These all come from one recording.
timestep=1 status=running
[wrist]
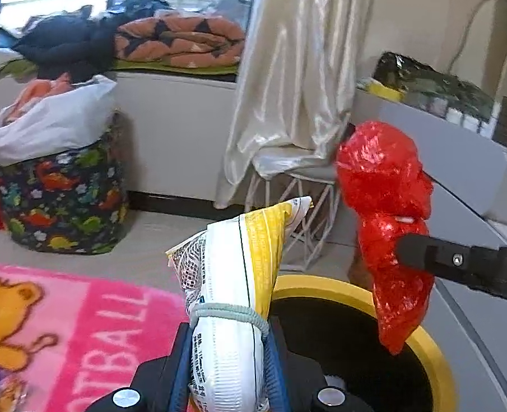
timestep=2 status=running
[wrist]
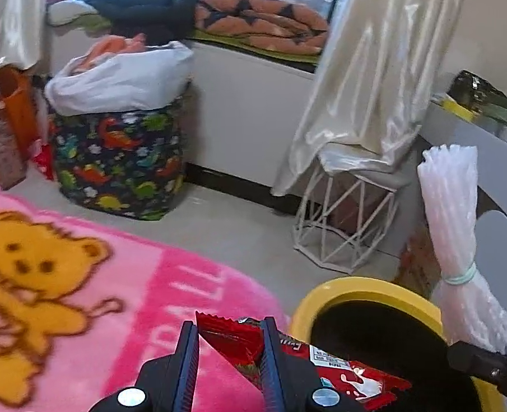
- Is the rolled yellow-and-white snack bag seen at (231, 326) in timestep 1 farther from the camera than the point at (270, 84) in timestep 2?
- No.
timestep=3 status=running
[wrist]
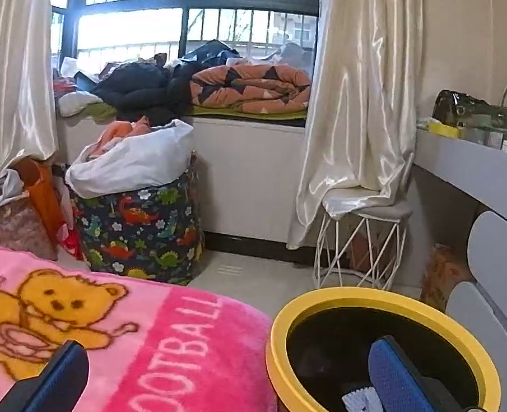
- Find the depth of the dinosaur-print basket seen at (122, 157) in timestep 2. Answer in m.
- 1.072 m.
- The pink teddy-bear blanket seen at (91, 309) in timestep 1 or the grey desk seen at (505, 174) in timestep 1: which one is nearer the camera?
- The pink teddy-bear blanket.
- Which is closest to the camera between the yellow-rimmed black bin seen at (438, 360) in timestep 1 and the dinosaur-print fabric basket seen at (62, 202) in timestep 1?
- The yellow-rimmed black bin.
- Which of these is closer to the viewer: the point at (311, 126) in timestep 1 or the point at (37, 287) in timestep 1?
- The point at (37, 287) in timestep 1.
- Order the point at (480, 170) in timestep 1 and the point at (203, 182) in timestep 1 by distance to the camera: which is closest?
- The point at (480, 170) in timestep 1.
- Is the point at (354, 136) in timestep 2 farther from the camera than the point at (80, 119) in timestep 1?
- Yes.
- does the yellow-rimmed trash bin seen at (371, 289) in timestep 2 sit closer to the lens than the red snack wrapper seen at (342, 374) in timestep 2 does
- No.
